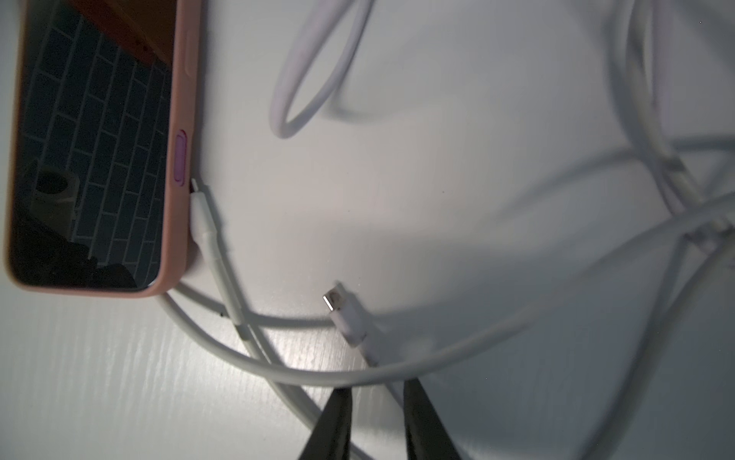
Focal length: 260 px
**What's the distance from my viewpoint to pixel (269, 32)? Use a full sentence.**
Pixel (269, 32) sits 4.5 in from the camera.

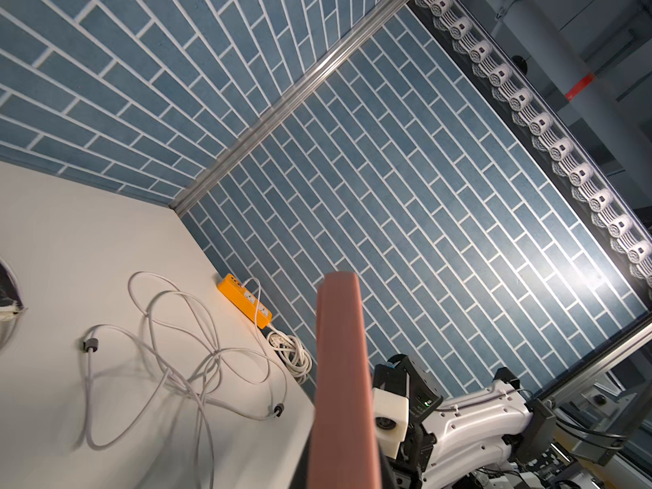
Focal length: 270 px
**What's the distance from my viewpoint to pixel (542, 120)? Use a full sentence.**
Pixel (542, 120) sits 27.0 in from the camera.

